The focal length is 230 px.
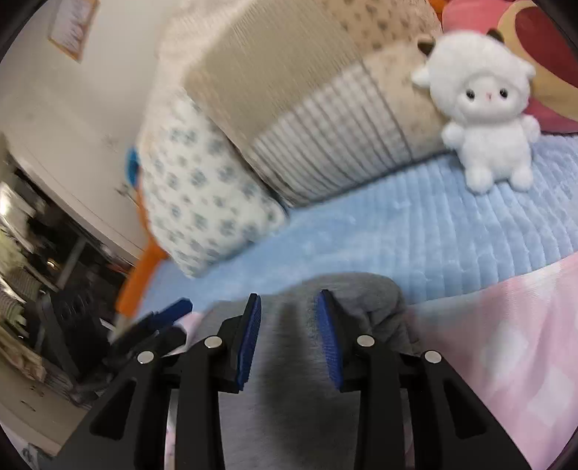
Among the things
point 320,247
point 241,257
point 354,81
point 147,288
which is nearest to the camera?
point 354,81

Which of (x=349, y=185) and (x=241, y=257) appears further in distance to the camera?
(x=241, y=257)

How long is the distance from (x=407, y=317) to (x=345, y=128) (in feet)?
0.705

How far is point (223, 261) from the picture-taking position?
497mm

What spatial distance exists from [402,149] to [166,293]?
2.628 ft

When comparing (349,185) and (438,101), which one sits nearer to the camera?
(438,101)

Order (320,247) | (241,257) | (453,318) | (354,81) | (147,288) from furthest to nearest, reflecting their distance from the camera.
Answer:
(147,288) → (241,257) → (320,247) → (354,81) → (453,318)

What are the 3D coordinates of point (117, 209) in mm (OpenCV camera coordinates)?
(-1191, -184, 1243)

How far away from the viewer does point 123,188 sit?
4.152ft

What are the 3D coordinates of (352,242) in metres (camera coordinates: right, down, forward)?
(0.075, 0.008, 0.260)

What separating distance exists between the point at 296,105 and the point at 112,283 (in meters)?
3.245

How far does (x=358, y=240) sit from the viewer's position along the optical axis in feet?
0.835

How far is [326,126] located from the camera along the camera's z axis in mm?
253

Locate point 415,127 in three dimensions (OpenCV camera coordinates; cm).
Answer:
(14.3, -12.2, 20.7)

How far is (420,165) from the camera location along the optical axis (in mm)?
245

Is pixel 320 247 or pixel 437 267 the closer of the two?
pixel 437 267

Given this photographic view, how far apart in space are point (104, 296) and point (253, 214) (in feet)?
10.052

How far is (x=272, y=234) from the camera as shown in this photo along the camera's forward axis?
0.407 meters

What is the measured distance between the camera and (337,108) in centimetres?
23.3

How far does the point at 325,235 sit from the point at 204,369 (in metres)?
0.258

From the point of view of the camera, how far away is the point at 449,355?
0.378 ft

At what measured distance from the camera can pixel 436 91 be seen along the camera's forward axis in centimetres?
14.8

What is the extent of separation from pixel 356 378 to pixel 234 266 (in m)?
0.405
